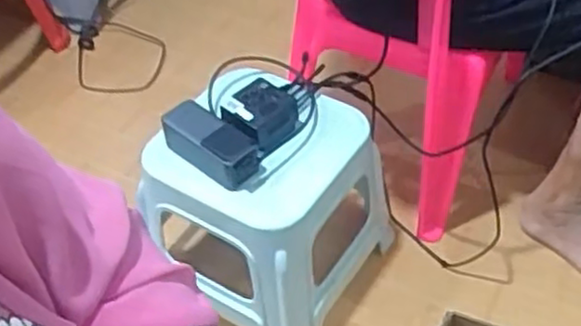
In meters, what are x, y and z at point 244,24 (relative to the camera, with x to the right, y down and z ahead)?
(-0.104, -0.317, 1.636)

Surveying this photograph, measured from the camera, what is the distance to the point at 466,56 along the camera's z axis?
0.951m

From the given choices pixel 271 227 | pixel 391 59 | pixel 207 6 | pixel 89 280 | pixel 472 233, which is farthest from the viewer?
pixel 207 6

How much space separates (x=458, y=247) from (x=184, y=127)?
51.4 centimetres

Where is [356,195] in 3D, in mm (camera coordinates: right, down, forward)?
(114, 56, 1224)

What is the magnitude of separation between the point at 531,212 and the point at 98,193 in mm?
916

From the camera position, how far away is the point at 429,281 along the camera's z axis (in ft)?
3.654

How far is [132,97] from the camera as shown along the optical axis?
4.830ft

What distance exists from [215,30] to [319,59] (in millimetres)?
610

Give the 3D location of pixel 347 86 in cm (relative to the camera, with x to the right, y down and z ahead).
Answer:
(8.4, -11.3, 105.4)

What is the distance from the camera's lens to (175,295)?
375 millimetres

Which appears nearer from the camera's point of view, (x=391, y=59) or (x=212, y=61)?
(x=391, y=59)

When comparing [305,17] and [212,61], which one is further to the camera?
[212,61]

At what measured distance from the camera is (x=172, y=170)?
92.0cm

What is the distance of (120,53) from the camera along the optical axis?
1.587 metres

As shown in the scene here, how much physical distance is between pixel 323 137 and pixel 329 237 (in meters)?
0.299

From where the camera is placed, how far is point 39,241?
0.325 m

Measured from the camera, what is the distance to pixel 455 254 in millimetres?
1145

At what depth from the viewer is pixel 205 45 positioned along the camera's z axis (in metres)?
1.637

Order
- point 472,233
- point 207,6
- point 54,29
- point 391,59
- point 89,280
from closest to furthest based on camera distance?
point 89,280 < point 391,59 < point 472,233 < point 54,29 < point 207,6

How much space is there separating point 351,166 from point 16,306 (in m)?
0.687

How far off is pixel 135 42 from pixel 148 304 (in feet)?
4.294

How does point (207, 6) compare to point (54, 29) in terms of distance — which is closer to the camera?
point (54, 29)
